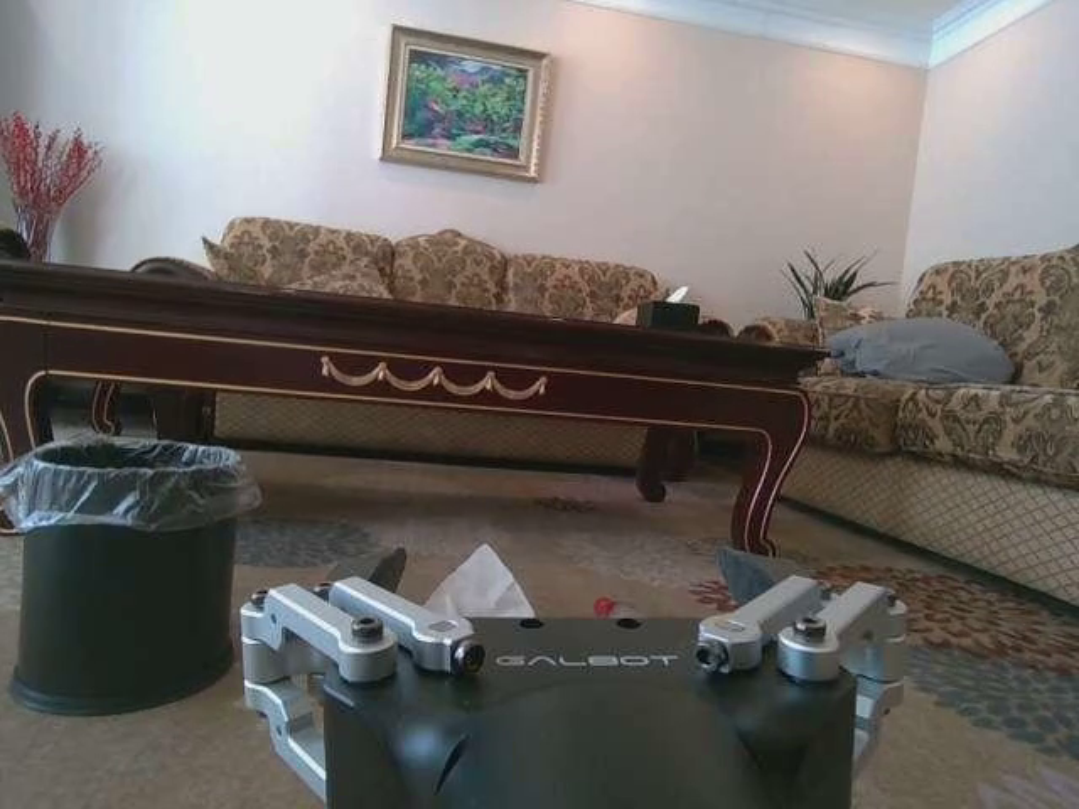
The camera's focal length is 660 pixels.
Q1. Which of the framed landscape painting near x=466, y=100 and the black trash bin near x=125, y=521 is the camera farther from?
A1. The framed landscape painting is deeper.

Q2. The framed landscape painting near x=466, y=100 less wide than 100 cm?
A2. Yes.

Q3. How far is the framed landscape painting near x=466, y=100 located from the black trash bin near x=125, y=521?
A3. ~313.6 cm

